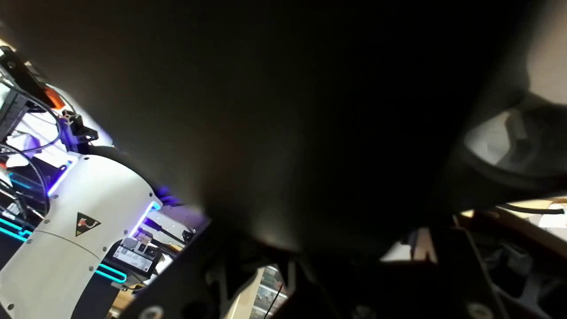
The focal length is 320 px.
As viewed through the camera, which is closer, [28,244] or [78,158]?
[28,244]

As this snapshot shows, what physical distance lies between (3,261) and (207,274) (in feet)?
3.212

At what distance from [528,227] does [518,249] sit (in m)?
0.013

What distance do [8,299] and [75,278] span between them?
3.07 inches

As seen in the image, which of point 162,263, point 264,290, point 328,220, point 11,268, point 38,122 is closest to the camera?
point 328,220

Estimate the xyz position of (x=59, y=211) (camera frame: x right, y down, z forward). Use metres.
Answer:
(-0.353, 0.080, 0.508)

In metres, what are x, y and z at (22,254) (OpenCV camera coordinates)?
(-0.385, 0.137, 0.475)

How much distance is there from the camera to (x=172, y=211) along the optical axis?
0.682 metres

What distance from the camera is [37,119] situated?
548 mm

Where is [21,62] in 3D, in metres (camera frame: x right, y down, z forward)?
(-0.364, -0.135, 0.447)

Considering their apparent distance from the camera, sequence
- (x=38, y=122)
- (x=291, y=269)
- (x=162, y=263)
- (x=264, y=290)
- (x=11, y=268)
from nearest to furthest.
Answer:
(x=291, y=269) → (x=11, y=268) → (x=38, y=122) → (x=162, y=263) → (x=264, y=290)

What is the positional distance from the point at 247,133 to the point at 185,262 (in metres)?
0.048

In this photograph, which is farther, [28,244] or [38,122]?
[38,122]

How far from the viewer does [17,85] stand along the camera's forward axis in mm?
454

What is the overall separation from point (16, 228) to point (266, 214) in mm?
982

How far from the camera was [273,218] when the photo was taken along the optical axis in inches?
3.31

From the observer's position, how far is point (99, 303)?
34.13 inches

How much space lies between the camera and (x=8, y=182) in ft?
2.388

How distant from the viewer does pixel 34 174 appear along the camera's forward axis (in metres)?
0.674

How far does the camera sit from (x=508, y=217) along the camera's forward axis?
117 mm

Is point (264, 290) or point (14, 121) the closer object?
point (14, 121)

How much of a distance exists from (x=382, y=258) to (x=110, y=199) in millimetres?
549

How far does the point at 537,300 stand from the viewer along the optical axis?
10.0 cm
